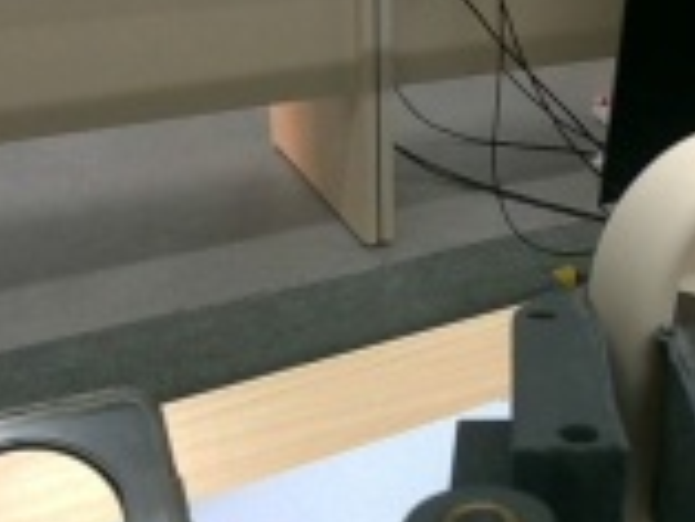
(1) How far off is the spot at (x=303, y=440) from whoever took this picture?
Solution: The distance between the lens and the spot at (x=303, y=440) is 49.2 cm.
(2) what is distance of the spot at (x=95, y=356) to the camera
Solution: Relative to the camera, the spot at (x=95, y=356) sits at a depth of 169.9 cm.
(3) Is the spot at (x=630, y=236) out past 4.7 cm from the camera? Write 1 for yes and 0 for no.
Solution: 1
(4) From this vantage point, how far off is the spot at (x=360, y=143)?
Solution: From the viewpoint of this photo, the spot at (x=360, y=143) is 187.7 cm away.
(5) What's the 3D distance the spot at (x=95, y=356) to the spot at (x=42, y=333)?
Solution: Between the spot at (x=95, y=356) and the spot at (x=42, y=333), the distance is 12.2 cm.
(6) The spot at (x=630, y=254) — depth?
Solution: The distance between the lens and the spot at (x=630, y=254) is 10.1 cm.
